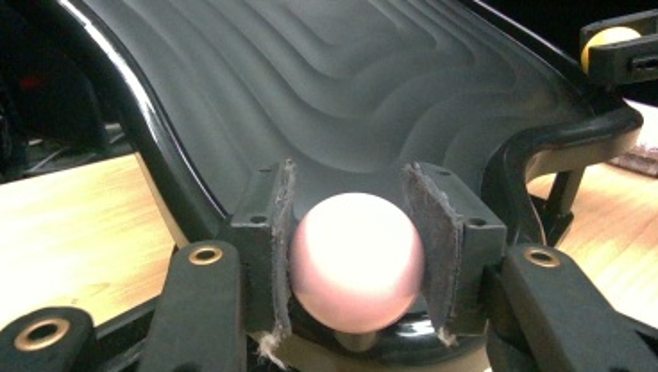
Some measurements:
How far does the camera sit from the surface at column 72, row 88?
(A) 2.908m
(B) 0.625m
(C) 1.348m
Answer: (C)
how far between the surface at column 499, row 299 and the surface at column 72, row 88
(A) 3.124m
(B) 1.639m
Answer: (B)
Compare the depth of the surface at column 499, row 299 and the surface at column 72, row 90. Which is farther?
(A) the surface at column 499, row 299
(B) the surface at column 72, row 90
Answer: (B)
